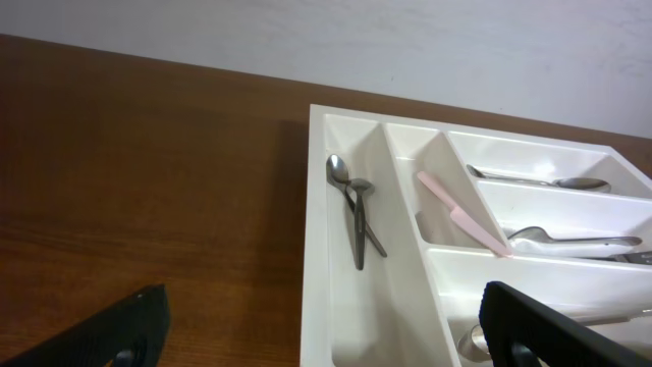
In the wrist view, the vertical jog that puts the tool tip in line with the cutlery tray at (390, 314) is 0.142 m down.
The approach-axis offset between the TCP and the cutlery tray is 0.124 m.
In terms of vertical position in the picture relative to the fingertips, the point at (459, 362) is further down.
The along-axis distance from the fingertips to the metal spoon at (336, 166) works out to 0.285 m.
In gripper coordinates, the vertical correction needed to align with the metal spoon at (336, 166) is 0.080 m down.
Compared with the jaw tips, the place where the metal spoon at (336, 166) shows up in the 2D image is higher.
